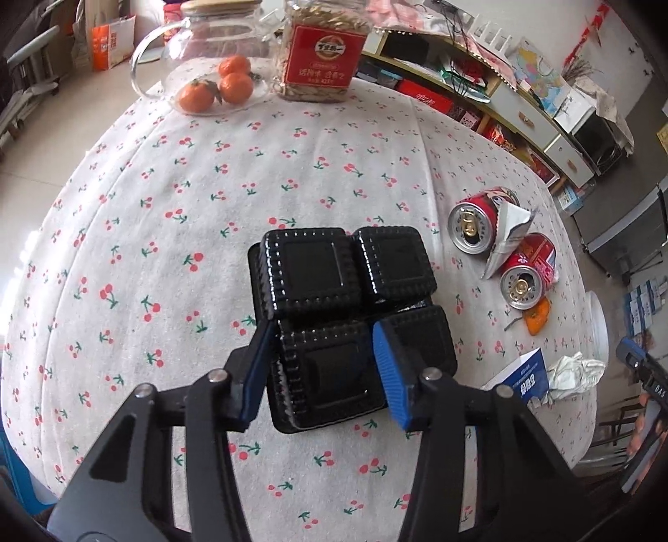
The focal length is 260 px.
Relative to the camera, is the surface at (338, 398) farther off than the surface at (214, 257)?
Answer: Nope.
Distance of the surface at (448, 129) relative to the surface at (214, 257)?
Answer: ~37.7 cm.
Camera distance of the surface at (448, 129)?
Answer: ~32.9 cm.
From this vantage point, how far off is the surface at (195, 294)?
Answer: ~14.4 cm.
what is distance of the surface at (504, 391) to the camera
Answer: ~6.1 cm.
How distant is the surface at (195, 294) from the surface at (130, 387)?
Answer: ~7.5 cm.
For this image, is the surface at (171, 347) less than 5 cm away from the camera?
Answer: Nope.
